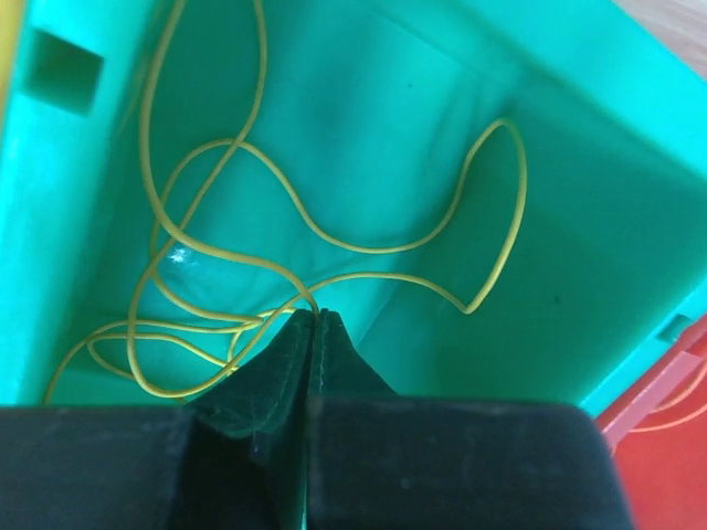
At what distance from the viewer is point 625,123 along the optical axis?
0.07 meters

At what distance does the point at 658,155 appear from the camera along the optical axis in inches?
3.19

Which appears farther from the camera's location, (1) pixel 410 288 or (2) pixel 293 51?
(1) pixel 410 288

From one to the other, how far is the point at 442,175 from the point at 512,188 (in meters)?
0.03

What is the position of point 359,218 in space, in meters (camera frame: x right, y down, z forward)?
(0.002, -0.015, 0.154)

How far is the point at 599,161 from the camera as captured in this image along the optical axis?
11.1 cm

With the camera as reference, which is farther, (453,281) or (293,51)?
(453,281)

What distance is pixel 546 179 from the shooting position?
0.406 ft

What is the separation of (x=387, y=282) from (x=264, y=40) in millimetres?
88

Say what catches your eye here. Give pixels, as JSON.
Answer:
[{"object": "green bin", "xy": [640, 165]}, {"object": "yellow cable", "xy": [386, 254]}]

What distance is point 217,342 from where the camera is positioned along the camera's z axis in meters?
0.17

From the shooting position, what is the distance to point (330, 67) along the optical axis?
0.13 metres

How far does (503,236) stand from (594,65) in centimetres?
7.4

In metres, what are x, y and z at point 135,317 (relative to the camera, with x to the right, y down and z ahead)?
(-0.072, 0.017, 0.153)

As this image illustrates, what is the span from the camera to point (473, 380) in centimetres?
13.1

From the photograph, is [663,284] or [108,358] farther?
[108,358]

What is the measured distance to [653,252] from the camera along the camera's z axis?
97 millimetres
